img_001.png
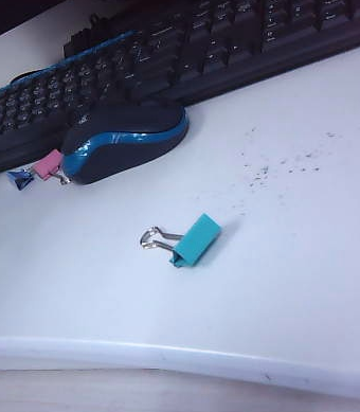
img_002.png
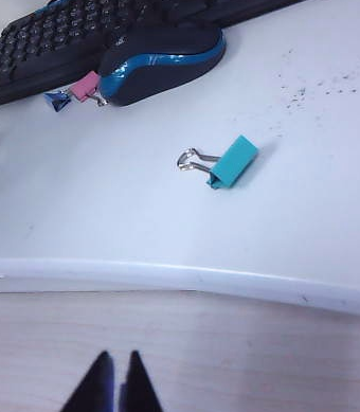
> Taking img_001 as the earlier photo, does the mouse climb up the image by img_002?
Yes
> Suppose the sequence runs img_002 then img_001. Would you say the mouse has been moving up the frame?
No
